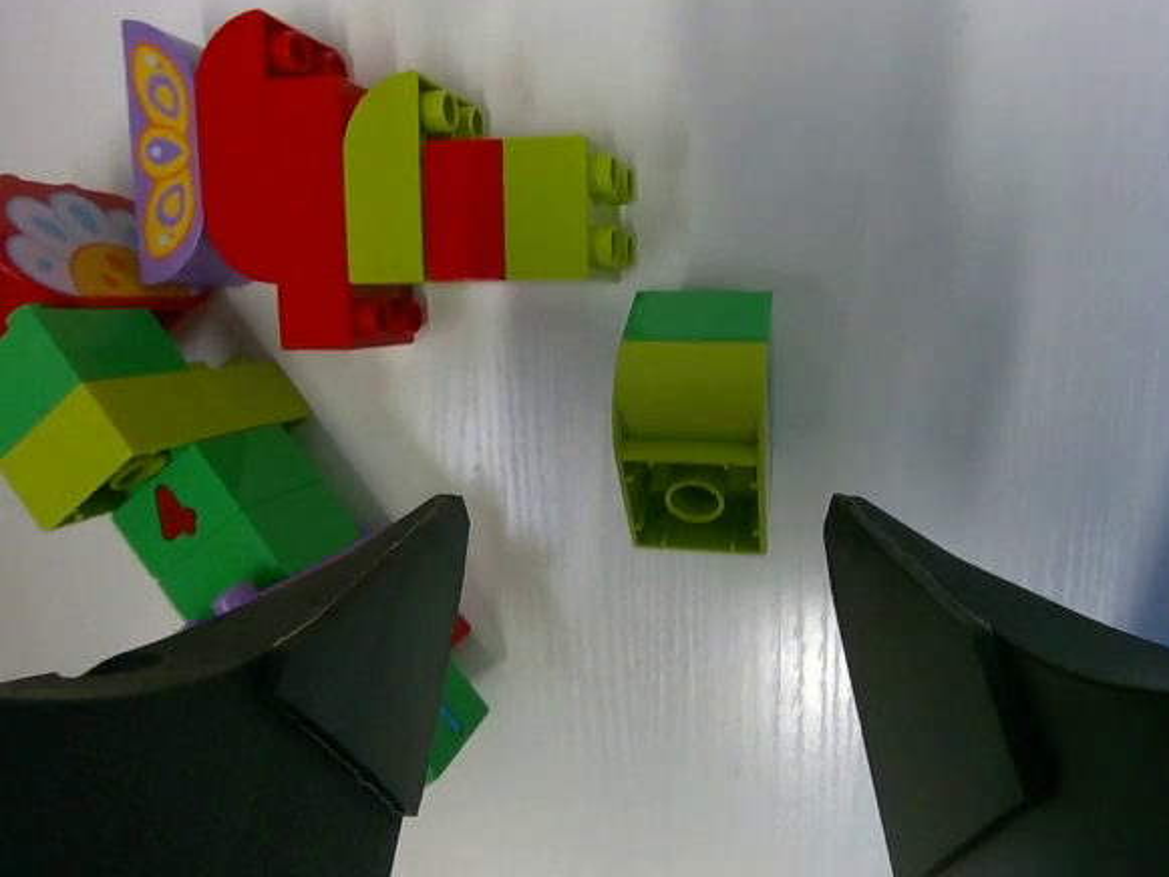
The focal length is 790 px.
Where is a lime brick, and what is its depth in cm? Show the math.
Pixel: (566, 188)
Edge pixels: (569, 137), (569, 280)
Size in pixels = 280 - 137 = 143 px
Physical size: about 3.1 cm
Depth = focal length * physical size / size in pixels = 790 * 3.1 / 143 = 17.1 cm
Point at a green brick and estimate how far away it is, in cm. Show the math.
Pixel: (664, 314)
Edge pixels: (631, 314), (771, 317)
Size in pixels = sqrt((771 - 631)^2 + (317 - 314)^2) = 140 px
Physical size: about 3.1 cm
Depth = focal length * physical size / size in pixels = 790 * 3.1 / 140 = 17.5 cm
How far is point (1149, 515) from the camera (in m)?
0.186
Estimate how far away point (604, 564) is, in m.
0.213
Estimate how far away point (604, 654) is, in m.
0.217
